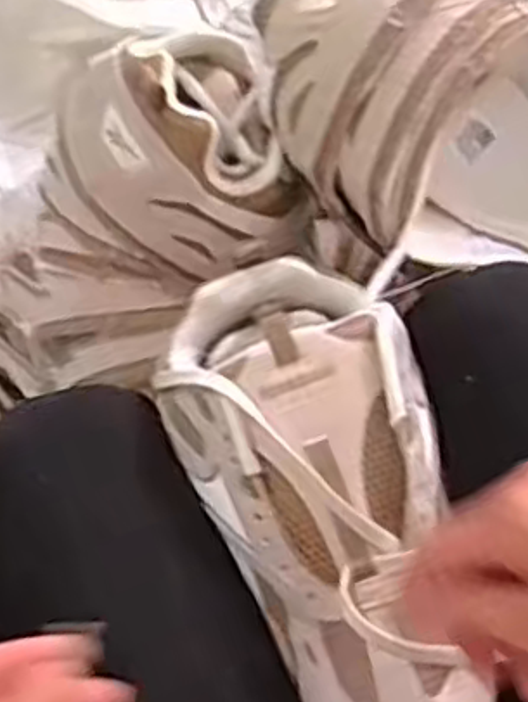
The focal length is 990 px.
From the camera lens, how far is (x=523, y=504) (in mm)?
317

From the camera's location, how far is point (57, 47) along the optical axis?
89.3cm

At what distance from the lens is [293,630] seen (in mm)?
444

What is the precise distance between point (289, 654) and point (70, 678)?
108mm

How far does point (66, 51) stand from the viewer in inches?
35.25

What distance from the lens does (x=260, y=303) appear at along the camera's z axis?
484 mm

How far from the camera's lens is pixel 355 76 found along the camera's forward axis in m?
0.48

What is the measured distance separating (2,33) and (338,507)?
2.069ft

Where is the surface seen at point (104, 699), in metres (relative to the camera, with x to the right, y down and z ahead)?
(-0.060, 0.134, 0.386)

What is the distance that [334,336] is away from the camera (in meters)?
0.44

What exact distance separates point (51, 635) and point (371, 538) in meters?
0.14

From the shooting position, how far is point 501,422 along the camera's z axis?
446 millimetres

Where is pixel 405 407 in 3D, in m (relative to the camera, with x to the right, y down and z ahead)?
(0.063, 0.025, 0.430)

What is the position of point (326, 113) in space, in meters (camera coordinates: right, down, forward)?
(0.032, -0.118, 0.491)

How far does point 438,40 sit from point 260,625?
287mm

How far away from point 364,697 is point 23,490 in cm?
17.2

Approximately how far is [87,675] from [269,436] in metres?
0.12

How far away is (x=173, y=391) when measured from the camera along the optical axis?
45.9cm
